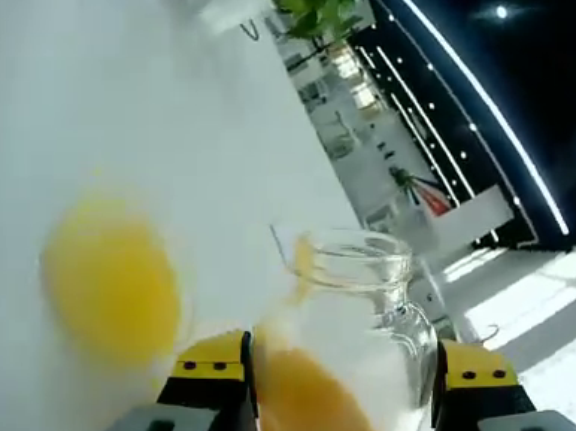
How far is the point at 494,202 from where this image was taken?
14.617 feet

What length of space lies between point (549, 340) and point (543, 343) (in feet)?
0.154

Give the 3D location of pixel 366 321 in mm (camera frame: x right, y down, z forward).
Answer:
(22, 31, 87)

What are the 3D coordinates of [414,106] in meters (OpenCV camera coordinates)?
(2.097, -1.851, 4.831)

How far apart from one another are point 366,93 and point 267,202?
16.774 feet

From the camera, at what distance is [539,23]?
1.735 m

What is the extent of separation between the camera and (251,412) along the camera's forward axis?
0.080 m

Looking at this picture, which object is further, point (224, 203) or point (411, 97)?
point (411, 97)

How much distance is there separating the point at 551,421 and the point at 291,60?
15.009 ft

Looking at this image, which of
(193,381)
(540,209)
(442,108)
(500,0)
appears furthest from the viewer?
(442,108)

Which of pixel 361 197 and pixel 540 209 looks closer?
pixel 361 197

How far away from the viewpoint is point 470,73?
3215mm

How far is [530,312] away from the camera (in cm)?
216.0

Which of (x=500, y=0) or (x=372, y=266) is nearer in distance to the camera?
(x=372, y=266)

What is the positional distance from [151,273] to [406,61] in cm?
556.4

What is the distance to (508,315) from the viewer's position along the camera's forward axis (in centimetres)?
244.8

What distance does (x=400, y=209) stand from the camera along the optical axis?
2675 millimetres

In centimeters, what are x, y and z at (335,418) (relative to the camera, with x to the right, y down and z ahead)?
(1.1, 6.1, 8.0)

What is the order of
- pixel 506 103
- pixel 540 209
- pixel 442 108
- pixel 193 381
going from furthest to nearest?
pixel 442 108, pixel 540 209, pixel 506 103, pixel 193 381

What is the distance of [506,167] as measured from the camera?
3.954 metres

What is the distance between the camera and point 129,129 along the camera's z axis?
23.0 centimetres

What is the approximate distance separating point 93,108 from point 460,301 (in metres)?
4.673

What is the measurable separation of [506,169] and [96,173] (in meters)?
5.158
